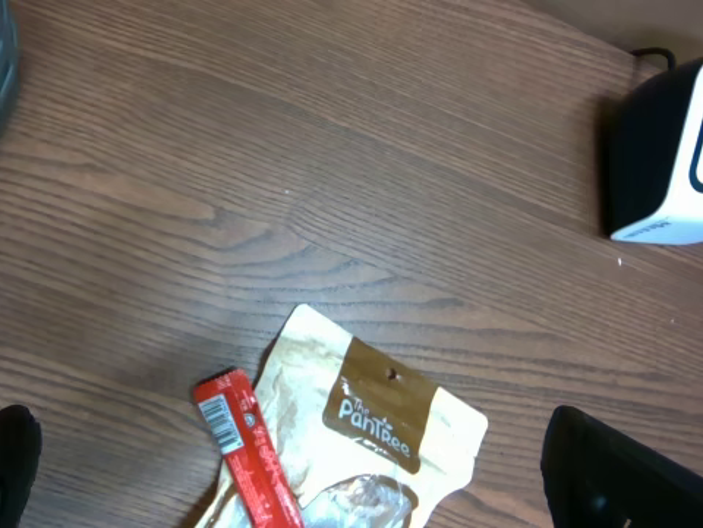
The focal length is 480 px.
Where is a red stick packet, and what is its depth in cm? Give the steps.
Pixel: (224, 396)
Endpoints: (229, 465), (271, 446)
Span in pixels = sqrt((271 - 229)^2 + (465 - 446)^2) = 46 px
Real span: about 2.7 cm
Depth = focal length * real span / span in pixels = 480 * 2.7 / 46 = 28.2 cm
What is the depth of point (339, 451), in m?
0.280
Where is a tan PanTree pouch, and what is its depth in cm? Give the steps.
Pixel: (377, 434)
Endpoints: (257, 385), (443, 497)
Span in pixels = sqrt((443 - 257)^2 + (497 - 385)^2) = 217 px
Real span: about 13.8 cm
Depth = focal length * real span / span in pixels = 480 * 13.8 / 217 = 30.5 cm
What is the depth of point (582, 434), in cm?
8.1
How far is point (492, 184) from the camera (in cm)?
35.6
